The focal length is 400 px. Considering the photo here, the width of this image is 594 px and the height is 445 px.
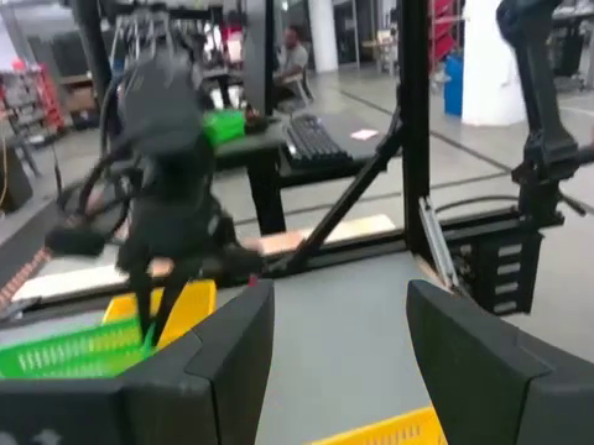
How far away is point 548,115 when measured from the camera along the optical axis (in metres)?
0.65

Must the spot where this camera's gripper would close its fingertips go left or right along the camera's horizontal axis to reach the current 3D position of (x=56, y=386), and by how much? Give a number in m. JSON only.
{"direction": "left", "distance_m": 0.034}

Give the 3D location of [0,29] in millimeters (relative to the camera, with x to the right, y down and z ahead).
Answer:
(-3252, -2125, 4443)

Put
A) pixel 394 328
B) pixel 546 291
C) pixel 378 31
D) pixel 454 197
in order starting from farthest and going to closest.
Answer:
1. pixel 378 31
2. pixel 454 197
3. pixel 546 291
4. pixel 394 328

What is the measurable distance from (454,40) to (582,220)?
3250 mm

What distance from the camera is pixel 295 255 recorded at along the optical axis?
2.290 ft

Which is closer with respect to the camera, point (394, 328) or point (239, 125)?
point (394, 328)

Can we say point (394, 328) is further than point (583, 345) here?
No

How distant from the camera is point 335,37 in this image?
5.08m

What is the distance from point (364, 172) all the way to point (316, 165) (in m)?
0.41

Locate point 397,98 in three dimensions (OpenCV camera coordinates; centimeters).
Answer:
(15.3, -18.9, 60.6)

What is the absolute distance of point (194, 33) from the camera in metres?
1.04

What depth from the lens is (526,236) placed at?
2.382ft

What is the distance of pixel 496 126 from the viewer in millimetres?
4093

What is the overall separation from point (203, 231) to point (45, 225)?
3689 millimetres

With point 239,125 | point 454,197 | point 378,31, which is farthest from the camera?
point 378,31

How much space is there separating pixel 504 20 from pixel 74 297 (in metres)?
0.89

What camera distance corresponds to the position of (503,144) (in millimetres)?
3616

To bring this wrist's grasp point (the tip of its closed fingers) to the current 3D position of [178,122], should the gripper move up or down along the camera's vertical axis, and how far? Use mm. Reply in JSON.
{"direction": "up", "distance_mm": 100}

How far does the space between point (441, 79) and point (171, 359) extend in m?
5.41

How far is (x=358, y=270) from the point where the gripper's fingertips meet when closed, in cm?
59.5

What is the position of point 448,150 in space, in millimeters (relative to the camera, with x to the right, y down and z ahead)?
(1411, -672, 3695)

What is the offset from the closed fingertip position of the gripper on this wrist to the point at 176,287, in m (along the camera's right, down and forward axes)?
(-0.122, 0.039, 0.256)

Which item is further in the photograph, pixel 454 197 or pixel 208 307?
pixel 454 197

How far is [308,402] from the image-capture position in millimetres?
461

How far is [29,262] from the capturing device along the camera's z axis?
2811mm

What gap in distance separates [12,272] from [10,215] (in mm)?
1389
